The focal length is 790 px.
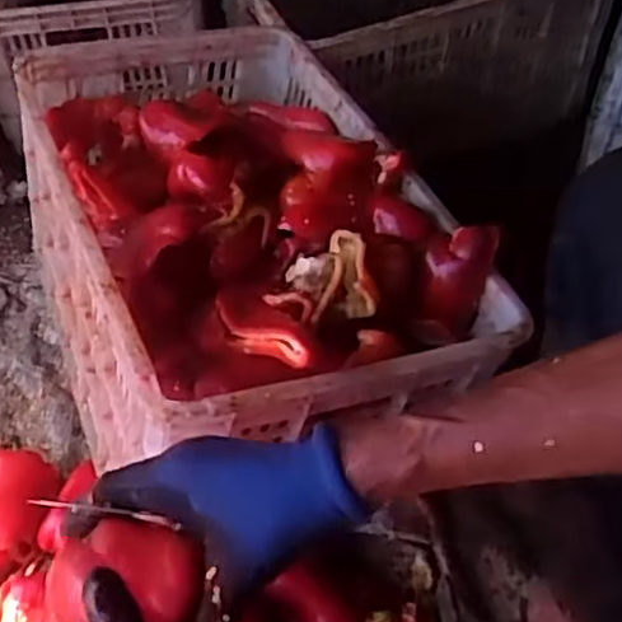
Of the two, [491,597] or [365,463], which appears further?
[491,597]

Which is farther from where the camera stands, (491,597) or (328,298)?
(491,597)

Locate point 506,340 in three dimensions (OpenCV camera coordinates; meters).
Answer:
(0.162, 0.020, 0.713)

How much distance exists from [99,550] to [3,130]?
3.017ft

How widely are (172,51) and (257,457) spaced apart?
609 mm

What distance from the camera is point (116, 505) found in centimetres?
48.4

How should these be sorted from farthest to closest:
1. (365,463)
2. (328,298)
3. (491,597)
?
(491,597)
(328,298)
(365,463)

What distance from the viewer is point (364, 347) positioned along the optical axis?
676mm

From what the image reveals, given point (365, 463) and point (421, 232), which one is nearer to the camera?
point (365, 463)

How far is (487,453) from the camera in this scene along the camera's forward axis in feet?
1.551

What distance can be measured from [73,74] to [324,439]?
609 mm

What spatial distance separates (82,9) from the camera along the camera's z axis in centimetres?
103.6

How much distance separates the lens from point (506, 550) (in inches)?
32.07

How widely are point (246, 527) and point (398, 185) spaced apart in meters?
0.438

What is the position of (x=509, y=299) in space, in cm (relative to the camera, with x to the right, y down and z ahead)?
(17.3, -1.4, 74.5)

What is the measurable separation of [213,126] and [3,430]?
465mm

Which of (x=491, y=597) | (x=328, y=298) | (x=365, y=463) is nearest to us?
(x=365, y=463)

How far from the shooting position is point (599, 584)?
26.86 inches

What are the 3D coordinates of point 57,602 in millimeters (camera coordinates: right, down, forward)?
(-149, 167, 480)

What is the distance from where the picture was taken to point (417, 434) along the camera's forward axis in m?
0.475

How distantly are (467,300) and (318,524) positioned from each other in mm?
347

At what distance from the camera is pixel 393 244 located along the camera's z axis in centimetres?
76.6

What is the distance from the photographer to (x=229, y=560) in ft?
1.543
